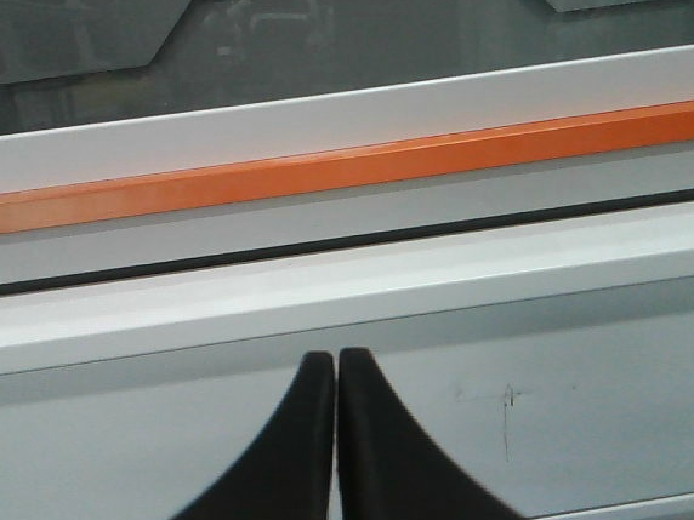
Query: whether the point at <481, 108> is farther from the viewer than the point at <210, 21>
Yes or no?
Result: no
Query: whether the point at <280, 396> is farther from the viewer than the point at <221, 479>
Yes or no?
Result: yes
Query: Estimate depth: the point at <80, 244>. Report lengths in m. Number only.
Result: 0.399
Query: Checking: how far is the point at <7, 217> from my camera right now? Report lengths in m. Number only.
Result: 0.375
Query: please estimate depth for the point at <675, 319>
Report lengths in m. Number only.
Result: 0.407
